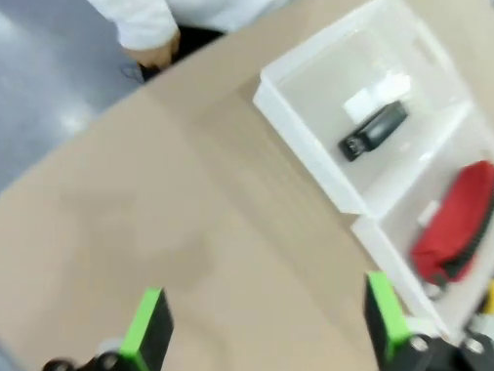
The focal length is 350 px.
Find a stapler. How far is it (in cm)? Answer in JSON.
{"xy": [373, 130], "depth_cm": 44.0}
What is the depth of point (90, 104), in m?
1.306
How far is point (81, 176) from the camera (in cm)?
38.4
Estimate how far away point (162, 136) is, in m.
0.413
